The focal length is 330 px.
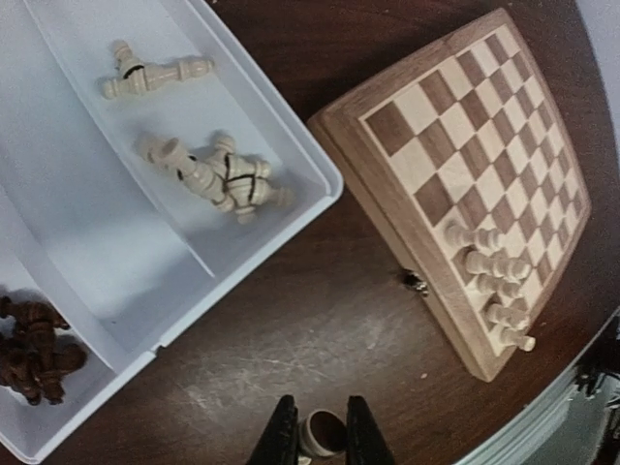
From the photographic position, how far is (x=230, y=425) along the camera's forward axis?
0.207 metres

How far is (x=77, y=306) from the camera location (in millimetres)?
155

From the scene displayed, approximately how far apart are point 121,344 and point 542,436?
59.2 centimetres

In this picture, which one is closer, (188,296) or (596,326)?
(188,296)

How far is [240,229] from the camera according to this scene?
0.649 feet

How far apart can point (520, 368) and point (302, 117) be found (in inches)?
14.75

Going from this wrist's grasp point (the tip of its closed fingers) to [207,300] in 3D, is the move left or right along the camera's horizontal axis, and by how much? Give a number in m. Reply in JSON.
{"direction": "left", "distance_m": 0.057}

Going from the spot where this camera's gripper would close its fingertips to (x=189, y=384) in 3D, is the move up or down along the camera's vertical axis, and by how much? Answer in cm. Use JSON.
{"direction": "down", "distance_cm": 4.3}

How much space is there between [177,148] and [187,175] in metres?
0.018

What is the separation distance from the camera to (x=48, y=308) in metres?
0.149

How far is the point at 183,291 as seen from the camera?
7.41 inches

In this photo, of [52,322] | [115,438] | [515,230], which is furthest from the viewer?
[515,230]

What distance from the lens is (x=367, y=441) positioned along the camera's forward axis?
0.220 ft

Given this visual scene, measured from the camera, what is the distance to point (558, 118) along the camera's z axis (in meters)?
0.299

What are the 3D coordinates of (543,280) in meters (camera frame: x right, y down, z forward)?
(0.242, 0.041, 0.293)

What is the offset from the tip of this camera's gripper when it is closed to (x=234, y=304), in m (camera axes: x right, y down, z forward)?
(-0.056, -0.013, 0.111)

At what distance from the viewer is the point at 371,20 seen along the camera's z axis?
22.8 cm

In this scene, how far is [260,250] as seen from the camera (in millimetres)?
167

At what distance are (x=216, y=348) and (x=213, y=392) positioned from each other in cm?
3.4

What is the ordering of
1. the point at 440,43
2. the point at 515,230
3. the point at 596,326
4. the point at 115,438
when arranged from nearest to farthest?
the point at 115,438
the point at 440,43
the point at 515,230
the point at 596,326

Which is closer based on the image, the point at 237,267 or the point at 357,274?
the point at 237,267

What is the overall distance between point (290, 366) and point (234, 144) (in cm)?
15.4

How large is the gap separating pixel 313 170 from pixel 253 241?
2.21 inches

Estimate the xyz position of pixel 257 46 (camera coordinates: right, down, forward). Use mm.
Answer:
(-43, -137, 197)

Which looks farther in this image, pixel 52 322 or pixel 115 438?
pixel 115 438

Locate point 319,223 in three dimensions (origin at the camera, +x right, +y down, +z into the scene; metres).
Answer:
(0.000, -0.013, 0.222)

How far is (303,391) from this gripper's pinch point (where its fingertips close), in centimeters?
14.6
